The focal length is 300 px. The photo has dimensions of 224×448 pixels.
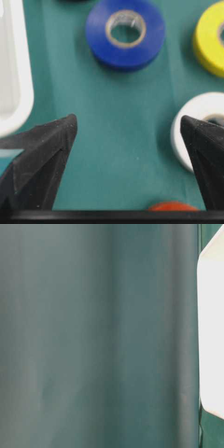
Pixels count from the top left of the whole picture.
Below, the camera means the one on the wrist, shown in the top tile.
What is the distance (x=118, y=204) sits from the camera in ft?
0.851

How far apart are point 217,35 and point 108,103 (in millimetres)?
120

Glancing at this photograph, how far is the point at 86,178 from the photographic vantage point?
26.4 centimetres

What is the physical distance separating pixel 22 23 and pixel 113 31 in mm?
88

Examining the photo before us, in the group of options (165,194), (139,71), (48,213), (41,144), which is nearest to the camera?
(48,213)

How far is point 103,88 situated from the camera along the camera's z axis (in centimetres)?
28.1

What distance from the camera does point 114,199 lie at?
0.854 ft

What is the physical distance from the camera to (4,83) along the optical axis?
0.919ft

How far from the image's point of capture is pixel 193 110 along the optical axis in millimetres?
259

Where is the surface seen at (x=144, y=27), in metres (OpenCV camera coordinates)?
(0.030, -0.078, 0.275)

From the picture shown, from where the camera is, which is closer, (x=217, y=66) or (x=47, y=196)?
(x=47, y=196)

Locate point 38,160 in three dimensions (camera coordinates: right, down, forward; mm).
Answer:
(-26, 18, 108)

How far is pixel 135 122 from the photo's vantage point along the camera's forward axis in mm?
275

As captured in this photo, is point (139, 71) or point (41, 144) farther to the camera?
point (139, 71)

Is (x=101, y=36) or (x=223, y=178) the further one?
(x=101, y=36)

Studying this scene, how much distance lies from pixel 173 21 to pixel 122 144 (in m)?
0.134

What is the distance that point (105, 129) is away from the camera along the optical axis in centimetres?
27.3

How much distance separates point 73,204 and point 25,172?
17.3cm

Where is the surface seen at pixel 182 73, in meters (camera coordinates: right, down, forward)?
(0.068, -0.037, 0.285)

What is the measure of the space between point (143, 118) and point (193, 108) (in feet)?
0.152

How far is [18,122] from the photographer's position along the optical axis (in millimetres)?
235

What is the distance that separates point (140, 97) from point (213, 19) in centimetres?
10.0

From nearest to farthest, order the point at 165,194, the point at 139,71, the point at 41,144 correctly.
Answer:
the point at 41,144, the point at 165,194, the point at 139,71
